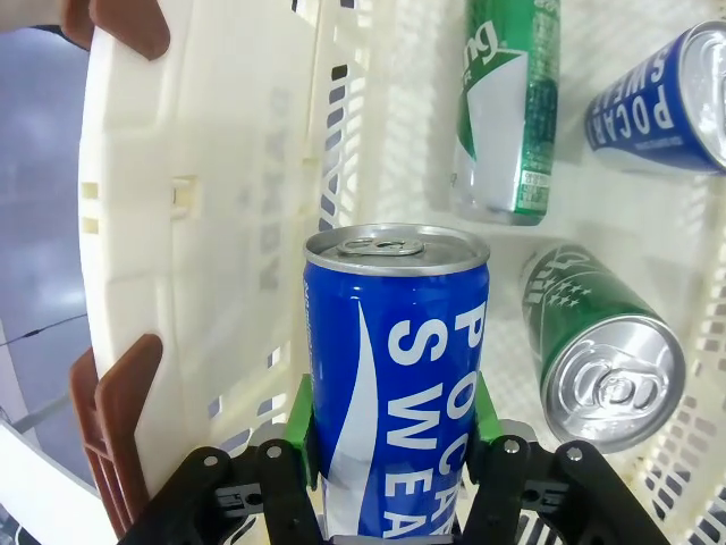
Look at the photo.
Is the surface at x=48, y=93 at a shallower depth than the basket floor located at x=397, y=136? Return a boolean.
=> False
